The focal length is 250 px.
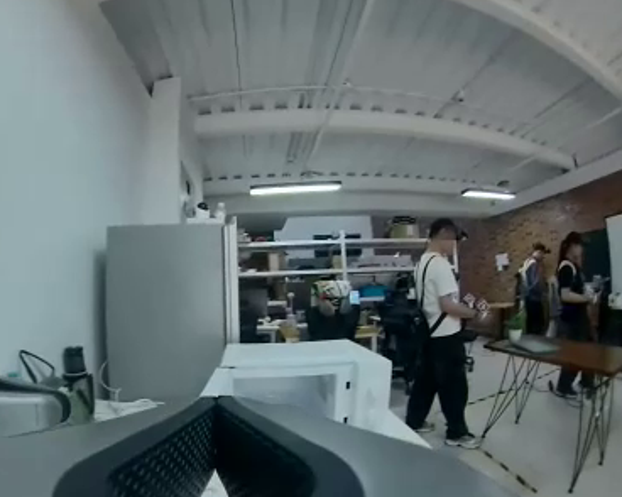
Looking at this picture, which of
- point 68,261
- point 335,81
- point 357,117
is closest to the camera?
point 68,261

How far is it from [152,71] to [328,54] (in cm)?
134.2

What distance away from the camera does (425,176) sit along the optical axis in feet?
14.217

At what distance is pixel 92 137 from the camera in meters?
0.833

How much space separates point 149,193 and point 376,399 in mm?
1663

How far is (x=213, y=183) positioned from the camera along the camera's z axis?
3649 mm

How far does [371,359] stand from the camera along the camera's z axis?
0.680m

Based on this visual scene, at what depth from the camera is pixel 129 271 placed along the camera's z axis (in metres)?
0.808

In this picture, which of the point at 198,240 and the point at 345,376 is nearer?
the point at 345,376

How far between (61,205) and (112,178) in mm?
456

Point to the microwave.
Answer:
(301, 377)

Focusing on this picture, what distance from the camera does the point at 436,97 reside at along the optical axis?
7.774 ft

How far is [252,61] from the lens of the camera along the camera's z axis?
1726mm

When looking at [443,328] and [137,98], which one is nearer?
[137,98]

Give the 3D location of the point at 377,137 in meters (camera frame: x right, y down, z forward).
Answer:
(0.835, -1.304, 3.086)

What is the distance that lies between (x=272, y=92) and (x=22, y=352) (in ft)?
8.115

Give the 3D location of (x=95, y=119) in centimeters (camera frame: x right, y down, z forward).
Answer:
(-94.0, -65.0, 84.9)

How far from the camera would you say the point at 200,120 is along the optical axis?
7.190ft
